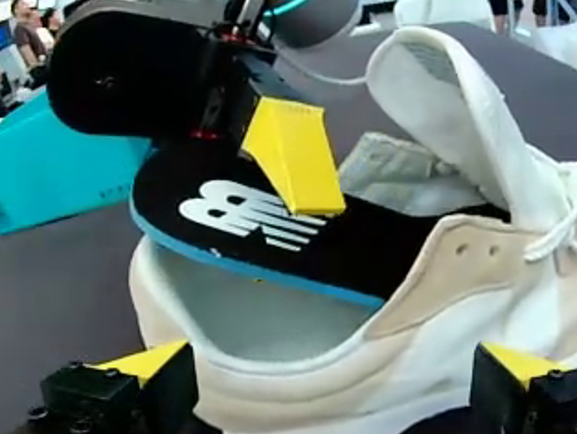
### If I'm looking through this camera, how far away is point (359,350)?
Around 0.113 m.

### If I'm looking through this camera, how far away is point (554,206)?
Around 0.116 m.

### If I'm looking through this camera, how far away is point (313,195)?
Around 0.120 m.

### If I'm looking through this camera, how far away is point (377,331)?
Around 0.112 m.

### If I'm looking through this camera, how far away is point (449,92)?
Around 0.131 m.

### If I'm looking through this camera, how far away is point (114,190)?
Around 0.433 m.

